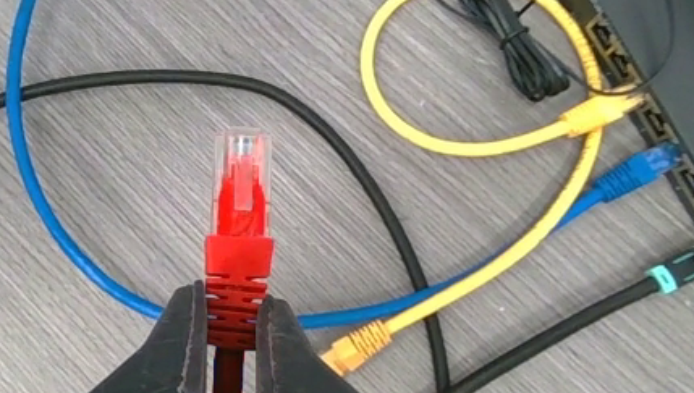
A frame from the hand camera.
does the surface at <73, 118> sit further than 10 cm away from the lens Yes.
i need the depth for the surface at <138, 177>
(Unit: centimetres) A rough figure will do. 31
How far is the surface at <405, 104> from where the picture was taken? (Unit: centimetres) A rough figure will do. 32
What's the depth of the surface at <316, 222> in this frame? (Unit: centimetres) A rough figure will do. 31
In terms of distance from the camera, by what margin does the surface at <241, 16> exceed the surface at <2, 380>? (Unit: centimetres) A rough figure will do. 5
